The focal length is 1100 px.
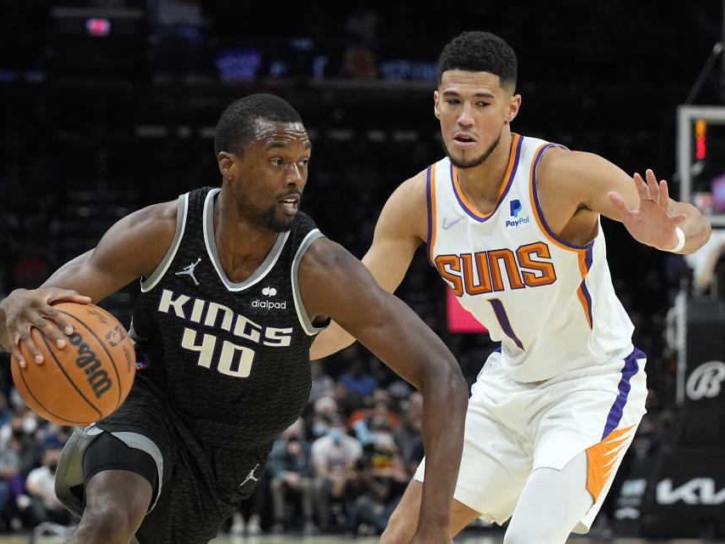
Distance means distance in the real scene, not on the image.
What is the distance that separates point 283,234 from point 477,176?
940 mm

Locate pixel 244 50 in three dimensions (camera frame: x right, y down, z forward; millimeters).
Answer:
(-2100, -3935, 19610)

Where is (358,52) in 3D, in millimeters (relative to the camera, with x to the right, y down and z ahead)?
(-77, -3977, 20001)

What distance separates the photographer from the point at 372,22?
2187 centimetres

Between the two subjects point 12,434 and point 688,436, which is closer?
point 688,436

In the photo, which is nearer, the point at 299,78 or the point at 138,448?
the point at 138,448

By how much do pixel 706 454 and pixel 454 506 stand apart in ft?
21.4

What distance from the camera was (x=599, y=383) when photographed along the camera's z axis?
14.0ft

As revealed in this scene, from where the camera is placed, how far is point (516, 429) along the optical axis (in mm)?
4330

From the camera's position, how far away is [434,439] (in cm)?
330

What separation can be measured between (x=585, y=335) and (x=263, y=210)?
4.56 feet

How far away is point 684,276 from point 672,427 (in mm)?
1792

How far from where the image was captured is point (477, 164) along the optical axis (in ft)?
14.2

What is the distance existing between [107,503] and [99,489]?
8 centimetres

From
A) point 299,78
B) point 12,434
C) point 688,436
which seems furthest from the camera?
point 299,78

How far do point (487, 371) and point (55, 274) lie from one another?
180cm

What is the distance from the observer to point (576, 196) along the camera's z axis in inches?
166

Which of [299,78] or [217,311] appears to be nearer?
[217,311]

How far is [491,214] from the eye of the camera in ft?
14.3

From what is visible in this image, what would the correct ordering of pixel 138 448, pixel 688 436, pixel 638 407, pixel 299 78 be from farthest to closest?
pixel 299 78 → pixel 688 436 → pixel 638 407 → pixel 138 448

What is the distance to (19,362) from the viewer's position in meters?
3.43

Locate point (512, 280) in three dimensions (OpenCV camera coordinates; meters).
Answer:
(0.58, 0.03, 4.30)

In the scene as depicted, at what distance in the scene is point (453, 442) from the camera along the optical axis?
330 centimetres
